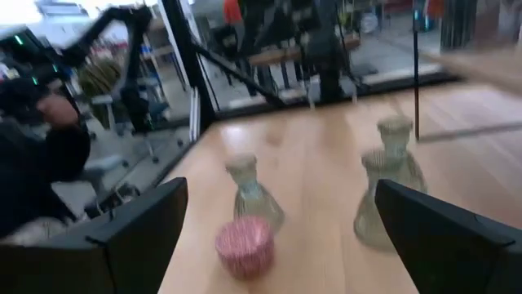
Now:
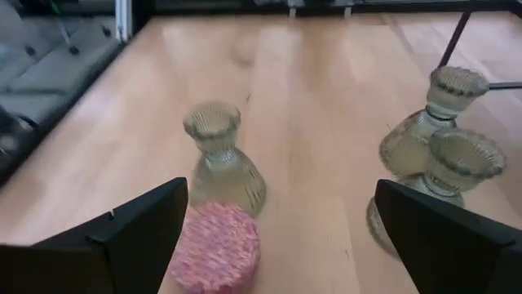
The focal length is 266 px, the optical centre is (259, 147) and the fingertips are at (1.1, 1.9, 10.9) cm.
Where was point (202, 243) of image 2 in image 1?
[236, 234]
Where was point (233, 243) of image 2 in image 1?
[254, 233]
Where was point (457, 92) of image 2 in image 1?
[392, 132]
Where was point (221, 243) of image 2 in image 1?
[247, 233]
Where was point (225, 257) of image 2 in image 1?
[249, 240]
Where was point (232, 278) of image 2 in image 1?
[252, 250]
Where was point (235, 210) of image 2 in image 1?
[257, 218]
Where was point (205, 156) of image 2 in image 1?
[239, 188]
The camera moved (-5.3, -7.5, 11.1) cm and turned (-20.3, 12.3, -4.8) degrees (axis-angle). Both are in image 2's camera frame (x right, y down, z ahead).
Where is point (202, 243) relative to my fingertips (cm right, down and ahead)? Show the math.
Same point in image 1: (236, 234)
Lens distortion: small
With the camera's turn undone = (236, 234) rotated by (20.3, -12.3, 4.8) degrees = (175, 134)
Parallax in y = 134 - 243 = -109 px
Pixels from centre = 134 - 147 = -13 px
Depth = (focal length × move down - pixels from centre × move ahead) / parallax = (266 × (-7.5) - (-13) × 11.1) / (-109) = (-1995 - (-144.3)) / (-109) = -1850.7 / (-109) = 17.0 cm
Right of the camera = (x - centre x) × depth / focal length = (202 - 259) × 17.0 / 266 = -3.6 cm
Down from the camera = (y - centre y) × depth / focal length = (243 - 147) × 17.0 / 266 = 6.1 cm
Offset = (right, down, depth) - fingertips = (-3.6, 6.1, 17.0) - (1.1, 1.9, 10.9) = (-4.7, 4.2, 6.1) cm
Would the fingertips close on that exact spot? no
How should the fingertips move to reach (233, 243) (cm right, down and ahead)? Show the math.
Same point in image 1: (254, 233)
Lens distortion: small
With the camera's turn undone = (254, 233) rotated by (20.3, -12.3, 4.8) degrees = (194, 134)
Parallax in y = 134 - 243 = -109 px
Pixels from centre = 134 - 147 = -13 px
Depth = (focal length × move down - pixels from centre × move ahead) / parallax = (266 × (-7.5) - (-13) × 11.1) / (-109) = (-1995 - (-144.3)) / (-109) = -1850.7 / (-109) = 17.0 cm
Right of the camera = (x - centre x) × depth / focal length = (233 - 259) × 17.0 / 266 = -1.7 cm
Down from the camera = (y - centre y) × depth / focal length = (243 - 147) × 17.0 / 266 = 6.1 cm
Offset = (right, down, depth) - fingertips = (-1.7, 6.1, 17.0) - (1.1, 1.9, 10.9) = (-2.8, 4.2, 6.1) cm
Would the fingertips close on that exact spot? no
